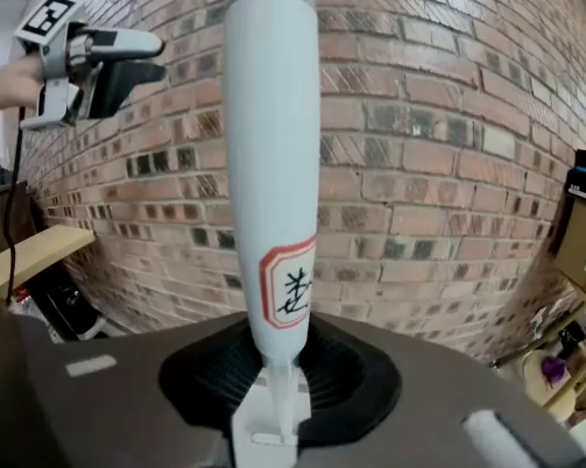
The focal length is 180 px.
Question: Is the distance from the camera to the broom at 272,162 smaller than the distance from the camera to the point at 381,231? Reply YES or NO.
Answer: YES

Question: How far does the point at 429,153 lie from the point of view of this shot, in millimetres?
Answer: around 247 millimetres

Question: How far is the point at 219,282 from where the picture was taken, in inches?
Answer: around 16.7 inches

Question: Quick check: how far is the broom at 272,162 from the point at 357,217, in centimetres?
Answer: around 29.3 centimetres

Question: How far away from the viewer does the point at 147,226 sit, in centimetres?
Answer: around 38.7 centimetres

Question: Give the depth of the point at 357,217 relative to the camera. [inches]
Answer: around 12.3 inches

